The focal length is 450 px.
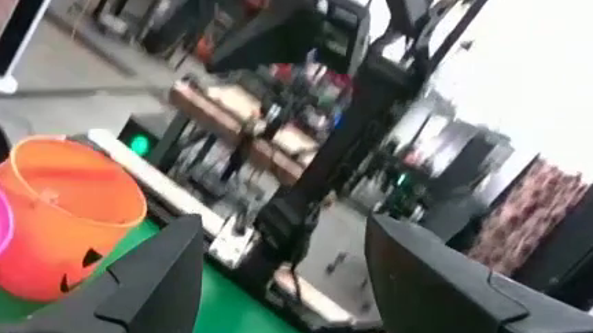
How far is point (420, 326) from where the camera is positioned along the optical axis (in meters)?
0.083

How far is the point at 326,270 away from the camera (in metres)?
3.364

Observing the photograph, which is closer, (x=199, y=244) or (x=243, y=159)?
(x=199, y=244)

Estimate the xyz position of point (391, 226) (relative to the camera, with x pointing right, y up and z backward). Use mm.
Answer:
(21, -13, -100)

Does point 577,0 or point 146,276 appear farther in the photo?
point 577,0

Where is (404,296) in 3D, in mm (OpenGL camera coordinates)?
(20, -25, -88)

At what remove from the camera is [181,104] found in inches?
66.28

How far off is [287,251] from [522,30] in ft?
13.370

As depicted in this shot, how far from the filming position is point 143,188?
0.742 metres

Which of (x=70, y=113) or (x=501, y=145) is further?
(x=501, y=145)

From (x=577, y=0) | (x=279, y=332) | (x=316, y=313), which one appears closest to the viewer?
(x=279, y=332)

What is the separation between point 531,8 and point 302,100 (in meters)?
3.097

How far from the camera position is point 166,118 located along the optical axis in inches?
95.32

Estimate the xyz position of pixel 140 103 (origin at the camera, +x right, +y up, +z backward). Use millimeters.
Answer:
(-1445, 585, -3982)

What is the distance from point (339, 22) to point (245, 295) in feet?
1.610

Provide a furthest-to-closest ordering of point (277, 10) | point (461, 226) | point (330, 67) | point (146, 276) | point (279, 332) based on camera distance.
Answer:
point (461, 226), point (279, 332), point (330, 67), point (277, 10), point (146, 276)

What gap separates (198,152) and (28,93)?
47.03 inches

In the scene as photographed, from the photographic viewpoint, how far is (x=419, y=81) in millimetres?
601

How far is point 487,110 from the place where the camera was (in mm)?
4209

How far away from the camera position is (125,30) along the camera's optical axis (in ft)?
18.133

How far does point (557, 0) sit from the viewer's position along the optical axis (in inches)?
151.78

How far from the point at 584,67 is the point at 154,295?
457.2cm

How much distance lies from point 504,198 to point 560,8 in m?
1.628
